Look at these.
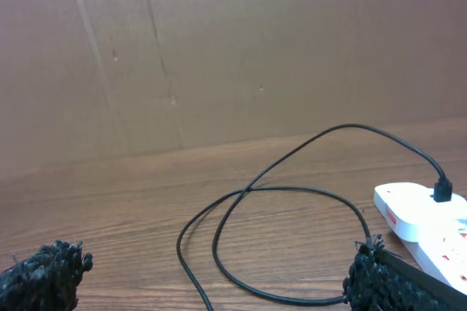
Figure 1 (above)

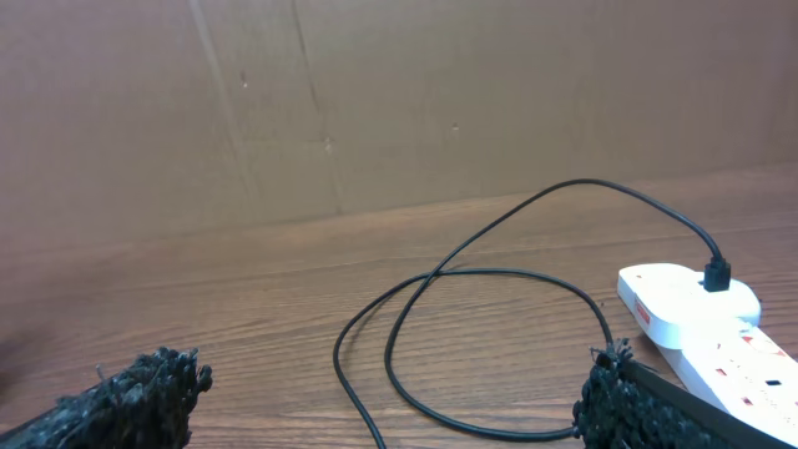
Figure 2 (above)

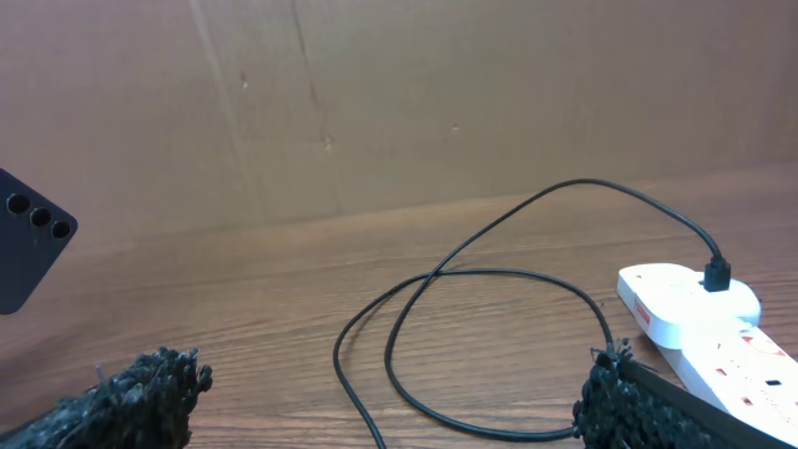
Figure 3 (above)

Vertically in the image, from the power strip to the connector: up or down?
up
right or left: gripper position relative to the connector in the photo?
left
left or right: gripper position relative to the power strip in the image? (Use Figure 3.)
left
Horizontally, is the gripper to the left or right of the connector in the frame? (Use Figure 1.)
left
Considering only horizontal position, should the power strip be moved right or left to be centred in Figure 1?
left
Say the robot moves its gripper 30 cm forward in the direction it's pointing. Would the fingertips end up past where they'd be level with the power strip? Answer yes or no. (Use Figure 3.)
yes
